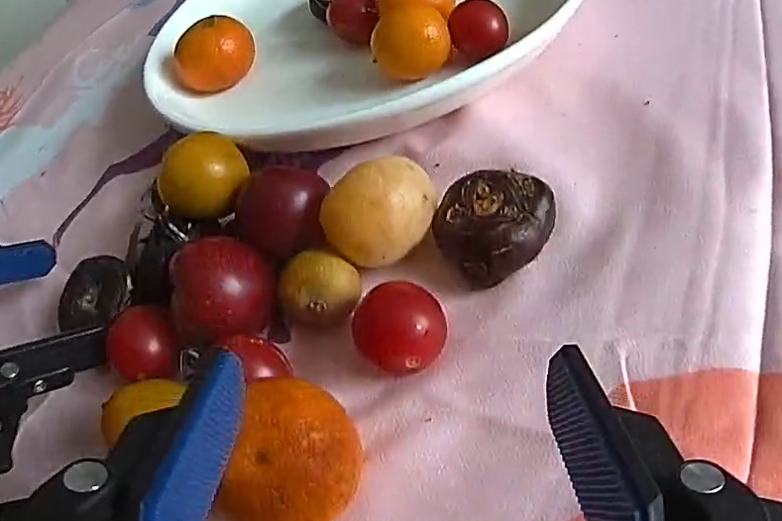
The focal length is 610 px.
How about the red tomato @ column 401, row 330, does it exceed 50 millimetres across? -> No
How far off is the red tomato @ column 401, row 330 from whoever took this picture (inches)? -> 7.1 inches
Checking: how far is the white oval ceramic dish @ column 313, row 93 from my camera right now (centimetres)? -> 30.8 centimetres
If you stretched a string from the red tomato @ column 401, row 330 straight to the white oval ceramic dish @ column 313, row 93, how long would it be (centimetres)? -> 16.5 centimetres
